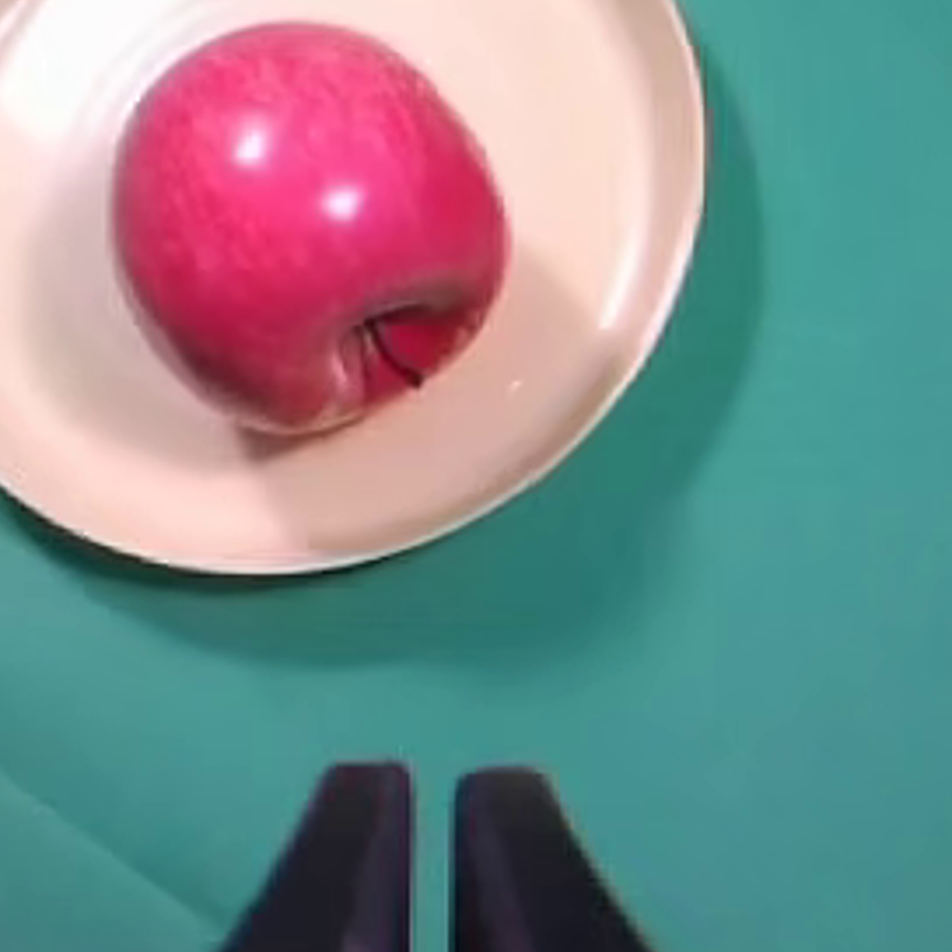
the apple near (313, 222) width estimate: 7 cm.
